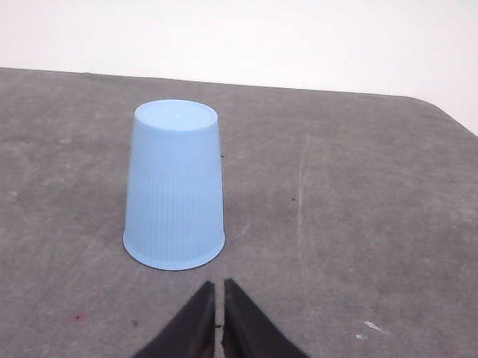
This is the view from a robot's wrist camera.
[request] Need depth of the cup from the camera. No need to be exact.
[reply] ~272 millimeters
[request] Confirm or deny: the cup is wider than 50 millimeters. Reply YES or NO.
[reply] YES
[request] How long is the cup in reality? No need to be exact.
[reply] ~125 millimeters
